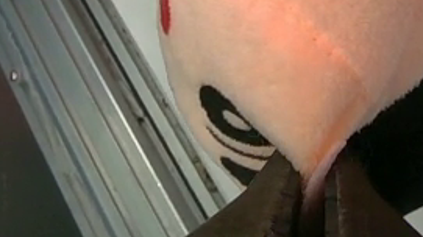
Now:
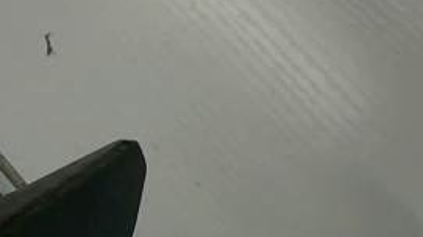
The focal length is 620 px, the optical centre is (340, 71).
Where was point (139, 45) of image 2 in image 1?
hidden
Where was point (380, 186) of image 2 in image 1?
out of view
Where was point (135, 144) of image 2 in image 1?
on the gripper
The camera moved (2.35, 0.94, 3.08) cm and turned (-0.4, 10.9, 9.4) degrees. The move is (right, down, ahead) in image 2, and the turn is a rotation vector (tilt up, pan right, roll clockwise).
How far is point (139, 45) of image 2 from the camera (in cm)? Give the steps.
Match in image 1: hidden, so can't triangulate
Estimated depth: about 30.8 cm
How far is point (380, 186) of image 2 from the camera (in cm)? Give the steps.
Match in image 1: out of view, so can't triangulate
Estimated depth: about 27.0 cm
